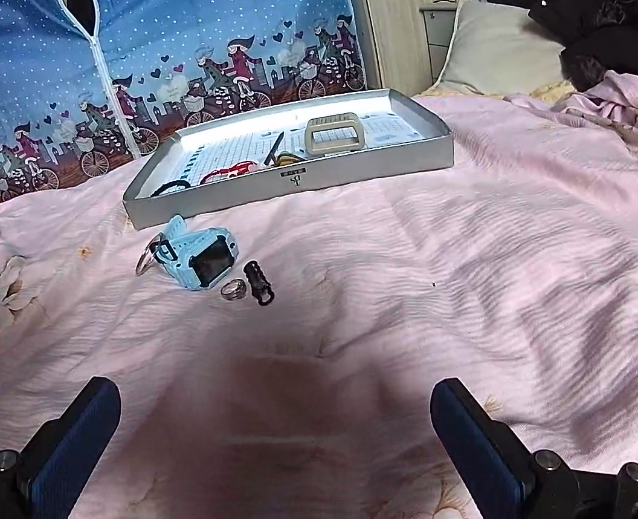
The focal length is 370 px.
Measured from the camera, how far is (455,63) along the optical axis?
73.0 cm

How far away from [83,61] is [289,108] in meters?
0.76

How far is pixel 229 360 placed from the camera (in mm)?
201

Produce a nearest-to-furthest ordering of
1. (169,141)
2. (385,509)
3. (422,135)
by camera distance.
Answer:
1. (385,509)
2. (422,135)
3. (169,141)

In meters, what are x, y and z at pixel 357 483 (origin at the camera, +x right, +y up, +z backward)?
(0.019, -0.092, -0.134)

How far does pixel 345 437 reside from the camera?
158 mm

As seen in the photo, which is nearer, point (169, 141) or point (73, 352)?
point (73, 352)

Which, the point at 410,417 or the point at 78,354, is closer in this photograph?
the point at 410,417

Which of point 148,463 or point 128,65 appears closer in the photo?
point 148,463

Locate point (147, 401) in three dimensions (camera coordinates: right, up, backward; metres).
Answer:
(-0.093, -0.078, -0.179)

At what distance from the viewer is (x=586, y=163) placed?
0.869ft

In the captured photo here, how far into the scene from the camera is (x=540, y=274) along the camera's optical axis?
200 millimetres

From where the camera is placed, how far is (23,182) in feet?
3.06

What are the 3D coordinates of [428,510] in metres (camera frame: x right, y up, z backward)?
(0.045, -0.094, -0.114)

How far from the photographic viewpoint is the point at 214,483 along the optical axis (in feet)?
0.45

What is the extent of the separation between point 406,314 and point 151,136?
1045 mm

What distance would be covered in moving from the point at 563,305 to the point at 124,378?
0.27 meters

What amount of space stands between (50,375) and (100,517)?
0.458ft

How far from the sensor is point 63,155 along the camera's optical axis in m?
0.94

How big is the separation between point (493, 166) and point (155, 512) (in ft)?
1.24

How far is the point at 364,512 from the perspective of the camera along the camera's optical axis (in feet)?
0.40

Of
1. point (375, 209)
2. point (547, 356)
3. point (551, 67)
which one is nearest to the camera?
point (547, 356)

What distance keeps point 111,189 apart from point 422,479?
1.644ft
